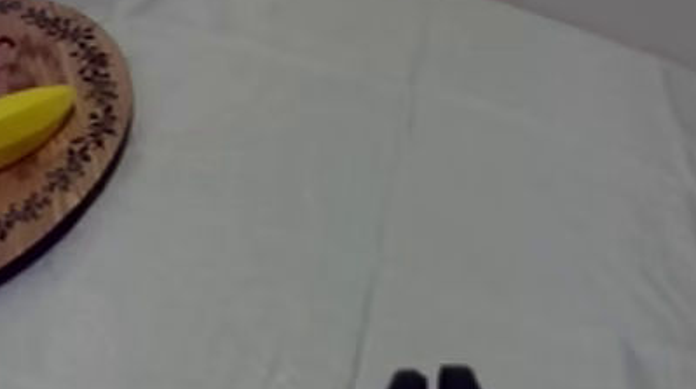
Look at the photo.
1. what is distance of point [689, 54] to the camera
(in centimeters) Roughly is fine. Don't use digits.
Fifty-nine centimetres
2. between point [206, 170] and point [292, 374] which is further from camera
Point [206, 170]
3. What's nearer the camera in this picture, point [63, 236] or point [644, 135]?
Point [63, 236]
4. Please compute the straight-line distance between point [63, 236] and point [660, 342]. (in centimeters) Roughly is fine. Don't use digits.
Thirty-three centimetres
